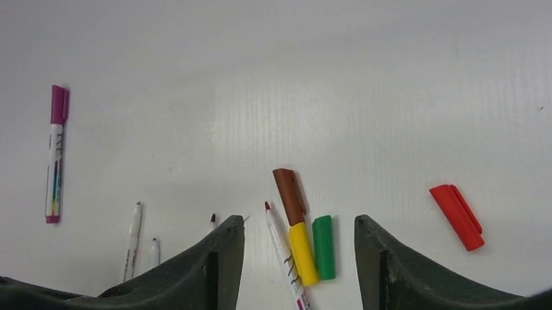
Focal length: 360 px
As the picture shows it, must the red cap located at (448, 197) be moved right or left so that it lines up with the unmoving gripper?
left

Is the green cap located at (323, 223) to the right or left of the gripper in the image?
right

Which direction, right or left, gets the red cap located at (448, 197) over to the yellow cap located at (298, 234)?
left

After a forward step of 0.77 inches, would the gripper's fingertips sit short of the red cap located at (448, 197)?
yes

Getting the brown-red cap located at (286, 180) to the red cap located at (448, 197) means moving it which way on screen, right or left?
right

